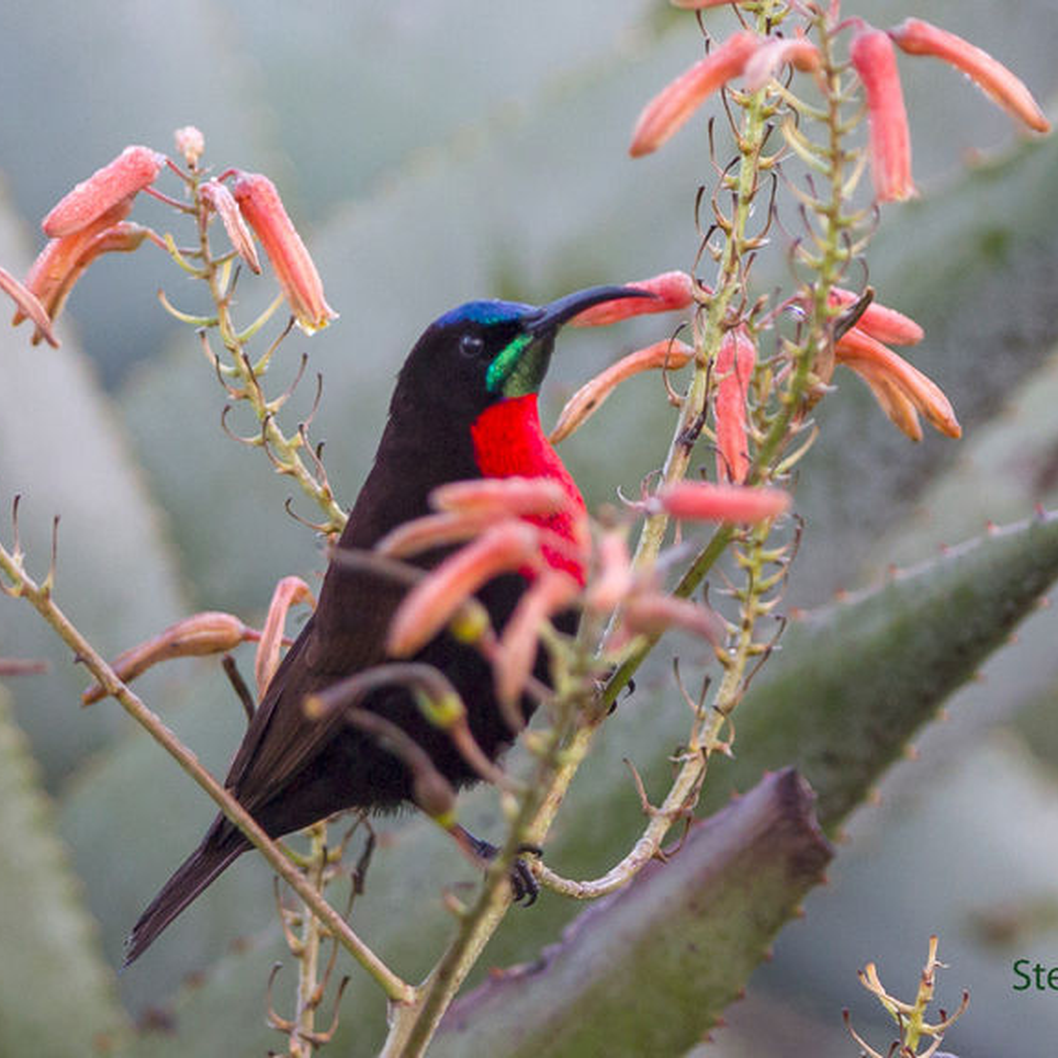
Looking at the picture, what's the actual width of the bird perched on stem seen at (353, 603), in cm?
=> I'd say 4.0 centimetres.
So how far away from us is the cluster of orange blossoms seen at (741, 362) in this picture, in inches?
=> Roughly 17.8 inches from the viewpoint.
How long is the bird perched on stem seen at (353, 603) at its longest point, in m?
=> Best guess, 0.135 metres.
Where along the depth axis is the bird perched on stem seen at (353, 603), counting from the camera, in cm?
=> Looks like 48.8 centimetres.
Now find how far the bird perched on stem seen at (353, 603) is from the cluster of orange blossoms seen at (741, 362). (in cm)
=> Approximately 8.4 centimetres.
